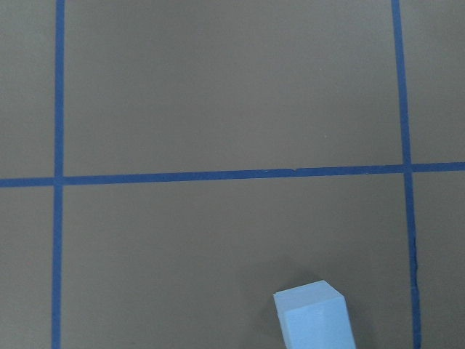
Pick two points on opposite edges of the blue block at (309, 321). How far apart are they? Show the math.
True size ≈ 5.4 cm
Opposite edges: (281, 328), (347, 312)
Size in pixels = √((347 - 281)² + (328 - 312)²) = 68 px
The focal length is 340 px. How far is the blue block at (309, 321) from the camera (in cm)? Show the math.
Depth = focal length · true size / size in pixels = 340 · 5.4 / 68 = 27.0 cm
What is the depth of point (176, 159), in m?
0.316
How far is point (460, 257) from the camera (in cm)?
31.5
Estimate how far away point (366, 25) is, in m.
0.328
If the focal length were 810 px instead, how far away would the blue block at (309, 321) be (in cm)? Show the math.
Depth = focal length · true size / size in pixels = 810 · 5.4 / 68 = 64.3 cm
